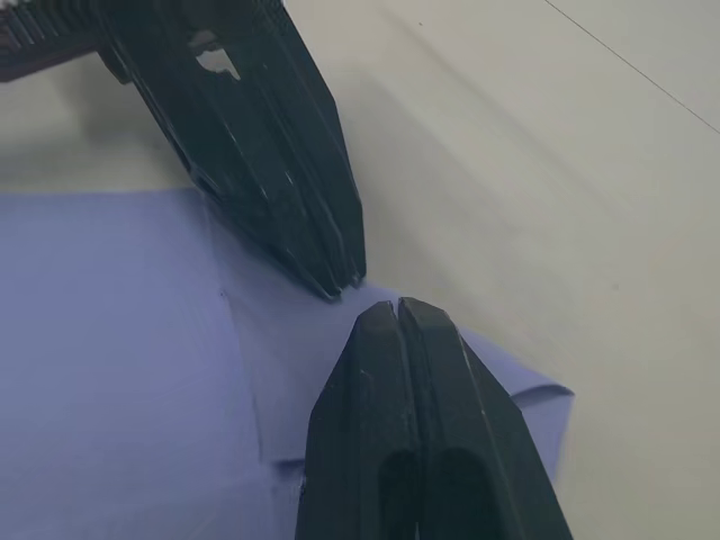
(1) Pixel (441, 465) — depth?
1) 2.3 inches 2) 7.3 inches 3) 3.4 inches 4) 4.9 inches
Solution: 1) 2.3 inches
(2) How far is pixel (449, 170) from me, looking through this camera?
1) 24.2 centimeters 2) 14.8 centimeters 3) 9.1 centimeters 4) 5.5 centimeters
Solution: 2) 14.8 centimeters
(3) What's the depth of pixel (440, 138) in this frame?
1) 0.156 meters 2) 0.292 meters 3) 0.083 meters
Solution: 1) 0.156 meters
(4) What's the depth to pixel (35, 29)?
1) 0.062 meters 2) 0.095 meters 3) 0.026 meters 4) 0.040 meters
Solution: 2) 0.095 meters
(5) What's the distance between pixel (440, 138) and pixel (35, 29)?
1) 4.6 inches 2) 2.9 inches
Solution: 1) 4.6 inches
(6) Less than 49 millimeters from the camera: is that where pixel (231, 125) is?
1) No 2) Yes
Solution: 1) No
